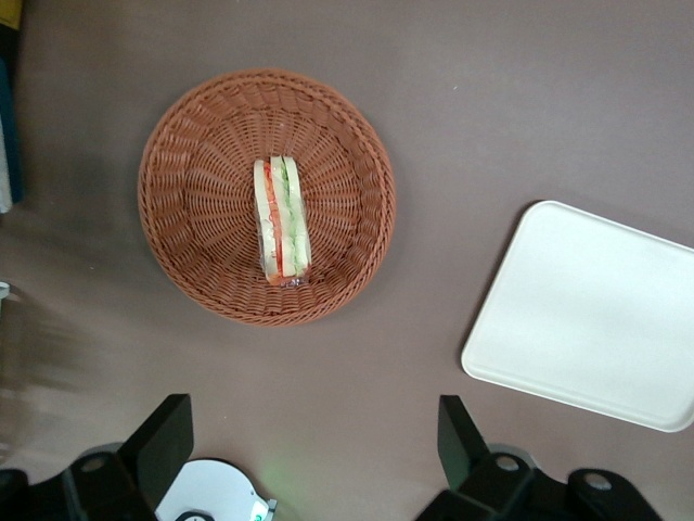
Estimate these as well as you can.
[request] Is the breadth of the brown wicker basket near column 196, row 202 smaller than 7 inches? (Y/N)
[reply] N
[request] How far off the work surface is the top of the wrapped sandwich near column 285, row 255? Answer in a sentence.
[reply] Its top is 5.1 inches up.
